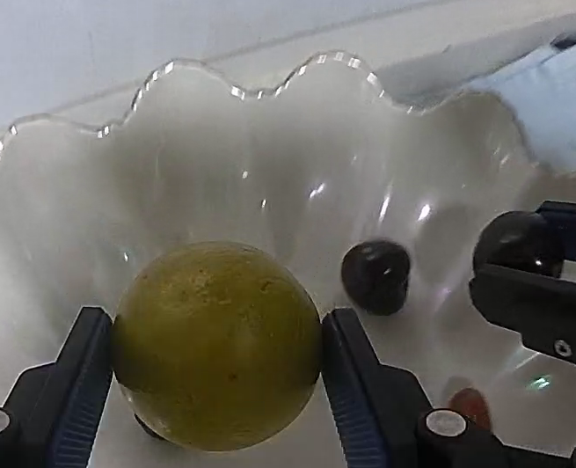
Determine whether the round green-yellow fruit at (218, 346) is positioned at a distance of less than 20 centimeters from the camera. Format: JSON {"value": true}
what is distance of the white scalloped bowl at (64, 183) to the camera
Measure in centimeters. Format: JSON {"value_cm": 17.9}
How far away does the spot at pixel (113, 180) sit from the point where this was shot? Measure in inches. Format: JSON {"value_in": 7.5}
